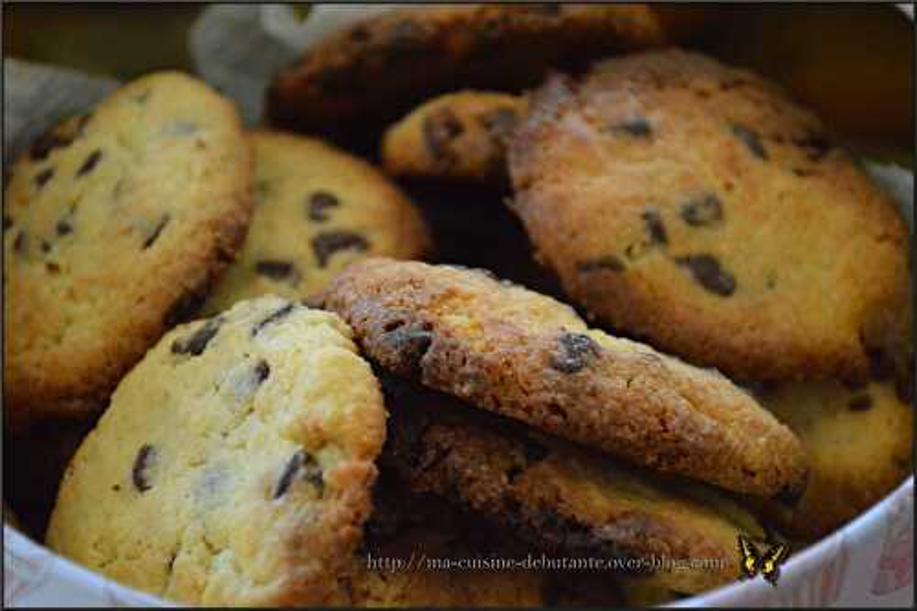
Looking at the chocolate chip at pixel (708, 274) and the cookie at pixel (562, 373), the one that is larger in reality is the cookie.
Along the camera's viewing axis, the cookie at pixel (562, 373) is 9.4in out.
From the lens, the chocolate chip at pixel (708, 274) is about 11.4in away.
A straight line from the cookie at pixel (562, 373) to the chocolate chip at pixel (708, 274) would be 2.4in long.
